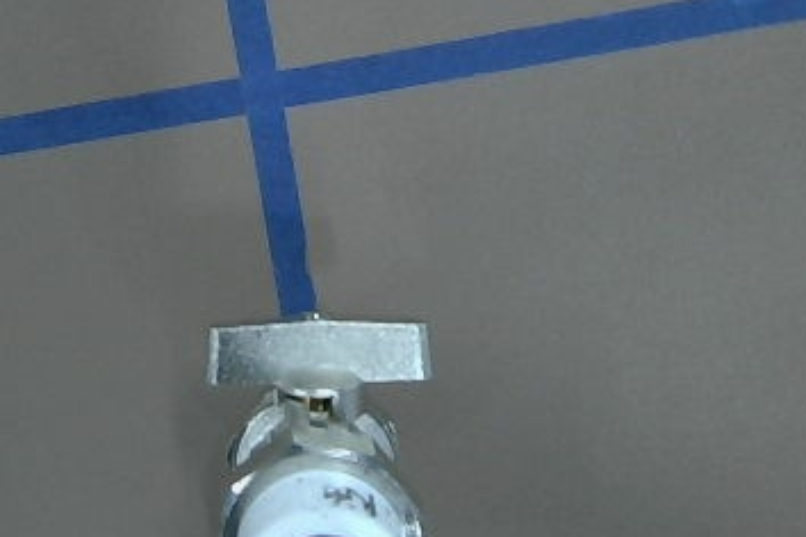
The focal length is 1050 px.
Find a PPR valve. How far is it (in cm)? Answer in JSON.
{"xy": [317, 506], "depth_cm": 18.8}
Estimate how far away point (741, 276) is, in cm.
27.1
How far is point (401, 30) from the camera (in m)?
0.27
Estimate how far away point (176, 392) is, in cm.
27.8
